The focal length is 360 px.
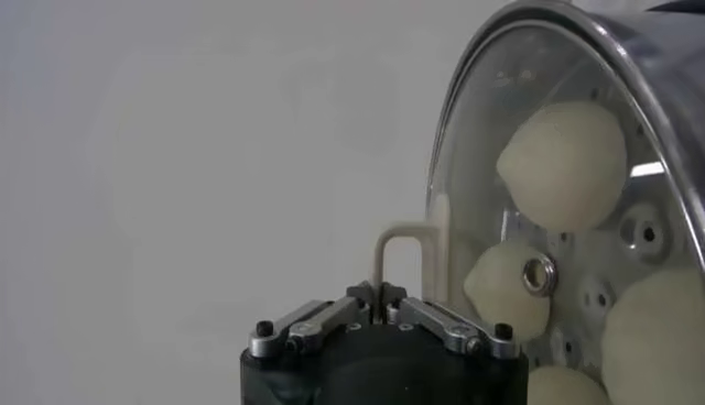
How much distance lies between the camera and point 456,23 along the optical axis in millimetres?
600

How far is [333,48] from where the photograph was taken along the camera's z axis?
0.584m

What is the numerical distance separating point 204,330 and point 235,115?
1.121ft

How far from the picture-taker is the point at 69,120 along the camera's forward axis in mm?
564

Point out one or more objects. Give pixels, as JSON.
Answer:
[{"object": "baozi", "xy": [562, 166]}, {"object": "handle", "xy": [399, 244]}, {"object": "glass lid", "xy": [485, 143]}]

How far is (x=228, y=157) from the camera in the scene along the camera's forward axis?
1.871ft

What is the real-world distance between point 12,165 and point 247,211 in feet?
1.223

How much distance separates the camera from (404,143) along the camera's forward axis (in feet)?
1.925

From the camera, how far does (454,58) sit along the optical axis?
0.598 m

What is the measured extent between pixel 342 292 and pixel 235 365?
0.202 m

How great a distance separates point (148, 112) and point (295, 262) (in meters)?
0.332

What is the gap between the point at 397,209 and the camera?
0.582 m

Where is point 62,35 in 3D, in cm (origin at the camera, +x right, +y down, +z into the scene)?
(-46.0, -26.5, 56.5)

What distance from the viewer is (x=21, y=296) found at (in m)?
0.564

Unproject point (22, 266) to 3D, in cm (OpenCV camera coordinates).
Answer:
(-52.3, 9.9, 56.5)
